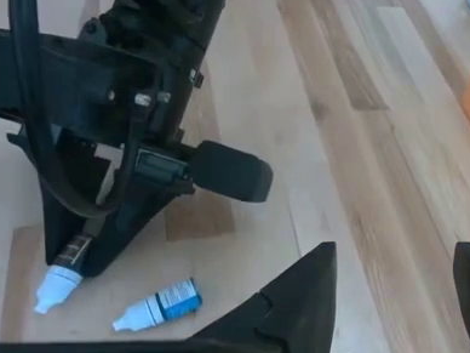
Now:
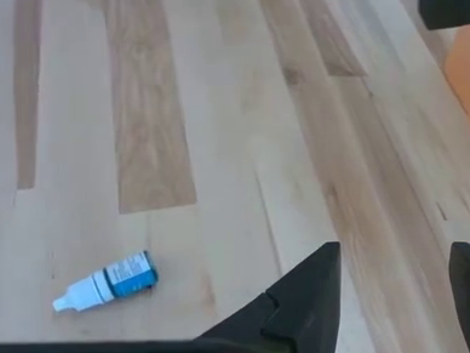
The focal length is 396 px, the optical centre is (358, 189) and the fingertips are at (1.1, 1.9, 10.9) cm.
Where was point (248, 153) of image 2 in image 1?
[281, 185]
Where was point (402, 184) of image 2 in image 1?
[422, 215]
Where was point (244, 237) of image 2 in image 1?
[277, 264]
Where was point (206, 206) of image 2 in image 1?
[243, 235]
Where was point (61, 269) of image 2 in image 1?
[118, 293]
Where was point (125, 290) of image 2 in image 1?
[174, 313]
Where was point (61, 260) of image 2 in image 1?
[118, 284]
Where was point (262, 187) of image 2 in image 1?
[293, 217]
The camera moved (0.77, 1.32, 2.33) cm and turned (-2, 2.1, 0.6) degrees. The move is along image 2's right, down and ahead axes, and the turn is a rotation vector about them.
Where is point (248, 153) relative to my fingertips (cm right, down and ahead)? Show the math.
Same point in image 1: (281, 185)
Lens distortion: small
Corrected for the turn = (281, 185) rotated by (2, -2.1, -0.6) degrees = (266, 172)
Disparity in y = 172 - 153 = 19 px
Pixels from centre = 172 - 189 = -17 px
Depth = (focal length * move down - pixels from centre * move ahead) / disparity = (396 * 1.32 - (-17) * 2.33) / 19 = (522.72 - (-39.61)) / 19 = 562.33 / 19 = 29.6 cm
Right of the camera = (x - centre x) * depth / focal length = (248 - 358) * 29.6 / 396 = -8.2 cm
Down from the camera = (y - centre y) * depth / focal length = (153 - 189) * 29.6 / 396 = -2.7 cm
Offset = (right, down, depth) - fingertips = (-8.2, -2.7, 29.6) - (1.1, 1.9, 10.9) = (-9.3, -4.6, 18.7) cm
Between the fingers? no
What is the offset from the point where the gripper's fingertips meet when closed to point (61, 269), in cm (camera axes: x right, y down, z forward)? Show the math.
Same point in image 1: (118, 293)
Lens distortion: small
Corrected for the turn = (118, 293) rotated by (2, -2.1, -0.6) degrees = (101, 283)
Disparity in x = 101 - 61 = 40 px
Pixels from centre = 101 - 358 = -257 px
Depth = (focal length * move right - pixels from centre * move ahead) / disparity = (396 * 0.77 - (-257) * 2.33) / 40 = (304.92 - (-598.81)) / 40 = 903.73 / 40 = 22.6 cm
Right of the camera ~ -17.2 cm
Down from the camera ~ 4.7 cm
Offset = (right, down, depth) - fingertips = (-17.2, 4.7, 22.6) - (1.1, 1.9, 10.9) = (-18.3, 2.8, 11.7) cm
Between the fingers? no
